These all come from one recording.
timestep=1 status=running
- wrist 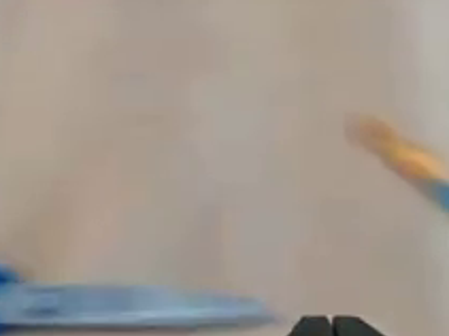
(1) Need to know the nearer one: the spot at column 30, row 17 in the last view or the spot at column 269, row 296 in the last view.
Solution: spot at column 269, row 296 in the last view
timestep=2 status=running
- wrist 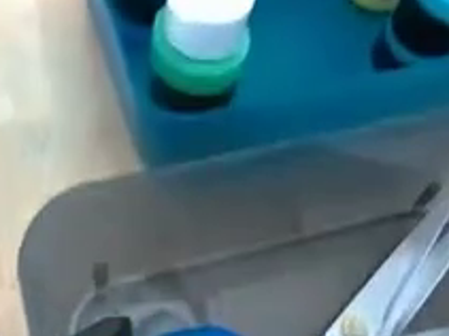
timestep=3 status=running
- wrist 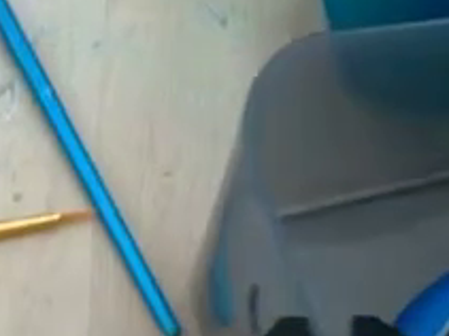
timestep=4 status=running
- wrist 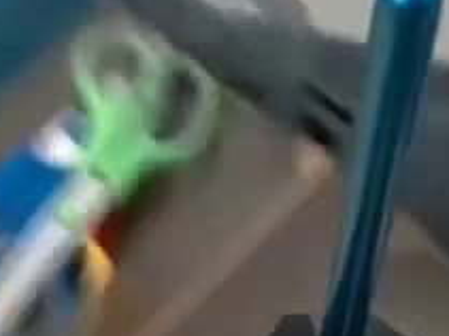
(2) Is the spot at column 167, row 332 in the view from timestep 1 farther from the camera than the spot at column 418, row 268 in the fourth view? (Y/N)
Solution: N
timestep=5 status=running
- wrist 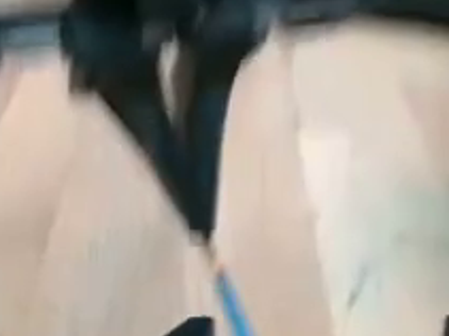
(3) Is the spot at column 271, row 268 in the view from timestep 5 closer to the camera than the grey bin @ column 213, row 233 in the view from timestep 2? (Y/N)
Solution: N
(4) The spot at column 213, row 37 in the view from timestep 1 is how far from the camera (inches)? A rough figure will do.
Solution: 13
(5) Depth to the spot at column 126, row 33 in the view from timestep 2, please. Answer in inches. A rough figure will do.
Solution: 10
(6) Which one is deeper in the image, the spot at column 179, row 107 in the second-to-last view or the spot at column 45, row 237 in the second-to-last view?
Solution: spot at column 179, row 107 in the second-to-last view
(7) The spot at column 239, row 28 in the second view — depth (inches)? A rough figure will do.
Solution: 9
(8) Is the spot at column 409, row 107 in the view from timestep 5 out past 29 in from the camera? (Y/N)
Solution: N
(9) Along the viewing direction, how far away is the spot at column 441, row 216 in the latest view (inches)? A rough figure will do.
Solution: 16
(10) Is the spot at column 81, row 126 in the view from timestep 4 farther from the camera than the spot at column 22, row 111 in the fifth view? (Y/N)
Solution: N
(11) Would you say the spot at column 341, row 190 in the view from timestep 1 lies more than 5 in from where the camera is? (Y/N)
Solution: Y
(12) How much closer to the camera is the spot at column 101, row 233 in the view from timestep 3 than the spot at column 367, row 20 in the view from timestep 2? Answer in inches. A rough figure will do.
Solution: 6
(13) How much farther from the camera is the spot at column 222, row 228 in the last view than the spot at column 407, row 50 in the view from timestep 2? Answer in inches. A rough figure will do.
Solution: 3
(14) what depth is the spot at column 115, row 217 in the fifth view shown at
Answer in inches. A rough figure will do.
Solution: 15
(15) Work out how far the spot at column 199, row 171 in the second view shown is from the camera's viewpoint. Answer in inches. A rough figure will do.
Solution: 11
